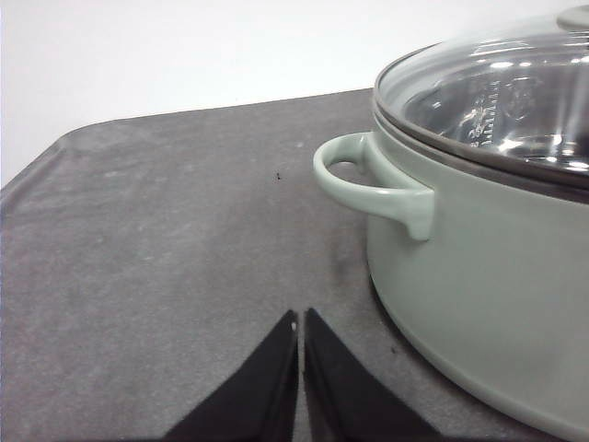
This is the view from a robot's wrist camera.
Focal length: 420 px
Which one's nearer, the counter at pixel (165, 239) or point (104, 302)?
point (104, 302)
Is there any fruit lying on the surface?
No, there isn't any.
Depth reading at point (497, 107) (cm)?
31.1 cm
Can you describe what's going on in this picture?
A pale green pot with a clear lid sits on a dark grey surface, partly cut off by the right side of the view. The dark tips of a gripper poke in from the bottom, and the background is plain white. The rest of the surface is mostly bare.
How far off is point (268, 368) from whoever took this picture (cm)?
9.1 cm
As seen in the photo, which lies farther from the camera: point (21, 238) or point (94, 360)?
point (21, 238)
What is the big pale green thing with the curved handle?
It's a cooking pot with a glass lid.
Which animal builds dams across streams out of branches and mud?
Beavers build dams out of branches and mud.
